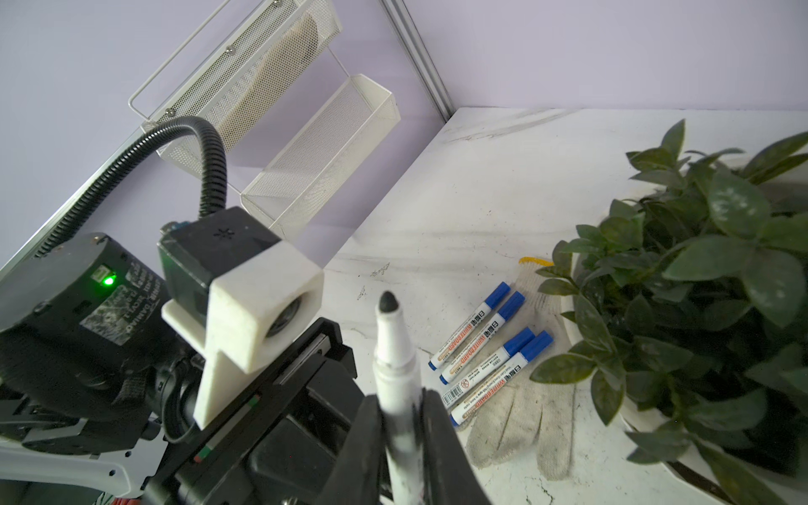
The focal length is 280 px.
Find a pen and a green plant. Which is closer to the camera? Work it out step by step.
Pen: pixel (503, 288), depth ~ 35.4 cm
Green plant: pixel (711, 339), depth ~ 12.9 cm
Depths: 12.9 < 35.4
Closer to the camera: green plant
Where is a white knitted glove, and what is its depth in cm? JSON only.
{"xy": [528, 411], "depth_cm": 28.1}
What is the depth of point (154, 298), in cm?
15.0
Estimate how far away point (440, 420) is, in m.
0.077
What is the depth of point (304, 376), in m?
0.142
